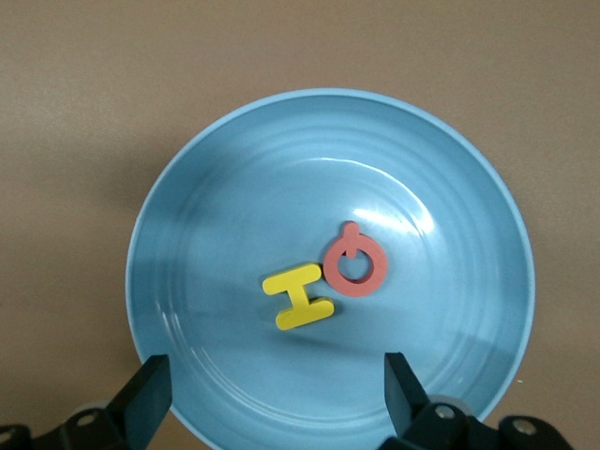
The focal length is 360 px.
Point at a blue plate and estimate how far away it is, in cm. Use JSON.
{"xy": [188, 187], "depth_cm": 18.2}
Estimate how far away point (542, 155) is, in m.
0.19
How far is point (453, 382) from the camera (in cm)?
19.0
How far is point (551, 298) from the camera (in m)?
0.20
